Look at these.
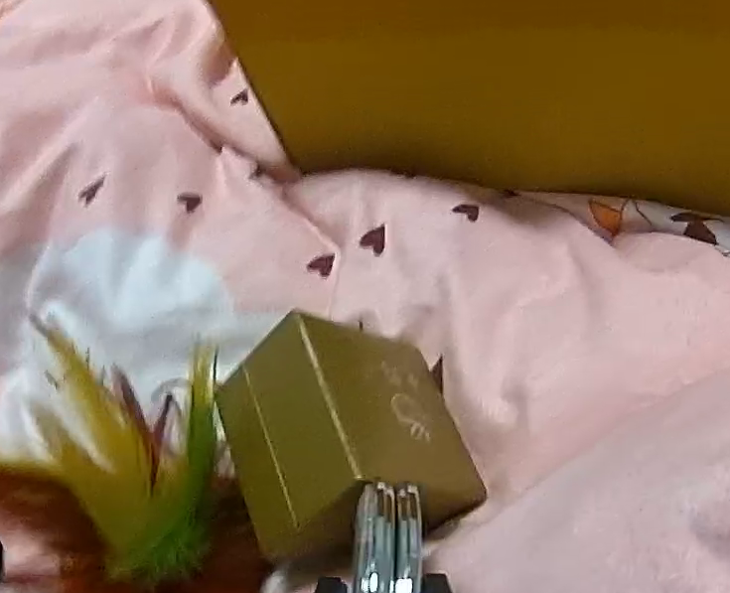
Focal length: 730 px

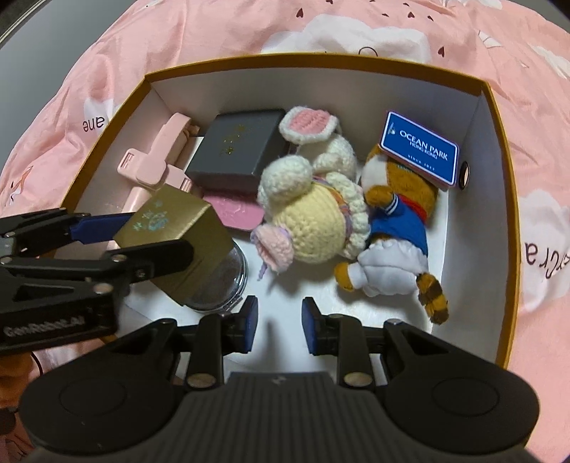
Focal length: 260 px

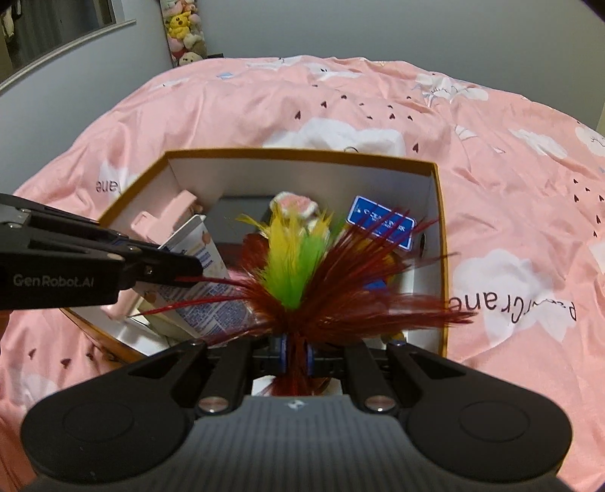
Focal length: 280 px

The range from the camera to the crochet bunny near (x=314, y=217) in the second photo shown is 16.1 centimetres.
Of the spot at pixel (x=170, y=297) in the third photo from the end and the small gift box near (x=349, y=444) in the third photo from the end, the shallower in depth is the small gift box near (x=349, y=444) in the third photo from the end.
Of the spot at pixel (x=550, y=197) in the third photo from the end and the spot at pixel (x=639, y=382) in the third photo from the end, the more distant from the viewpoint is the spot at pixel (x=550, y=197) in the third photo from the end.
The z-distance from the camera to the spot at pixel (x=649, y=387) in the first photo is 19.9 centimetres.
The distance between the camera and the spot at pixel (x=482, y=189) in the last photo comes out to 29.8 centimetres.
